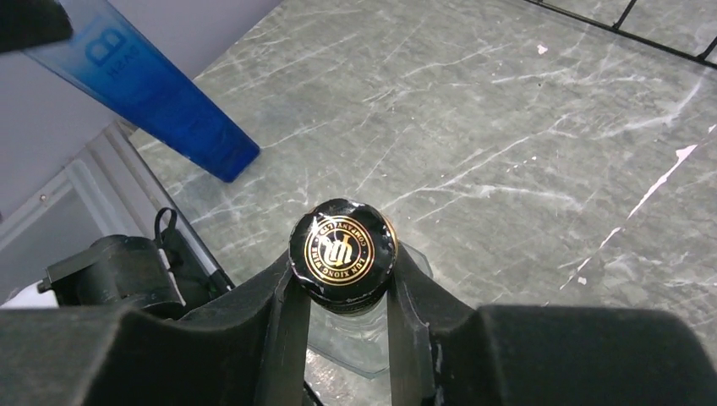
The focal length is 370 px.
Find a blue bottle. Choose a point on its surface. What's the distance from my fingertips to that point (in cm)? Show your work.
Where the fingertips would meet: at (350, 247), depth ≈ 14.9 cm
Blue bottle: at (111, 63), depth ≈ 26.9 cm
Ahead = object depth − fingertip depth = 26.9 − 14.9 = 12.0 cm
Right of the fingertips ≈ -18.2 cm
Down from the fingertips ≈ -12.1 cm
Straight-line distance = √(ahead² + right² + down²) = √(12.0² + (-18.2)² + (-12.1)²) = 24.9 cm
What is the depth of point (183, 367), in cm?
4.9
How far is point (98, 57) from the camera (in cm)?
26.1
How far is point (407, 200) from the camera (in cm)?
39.1
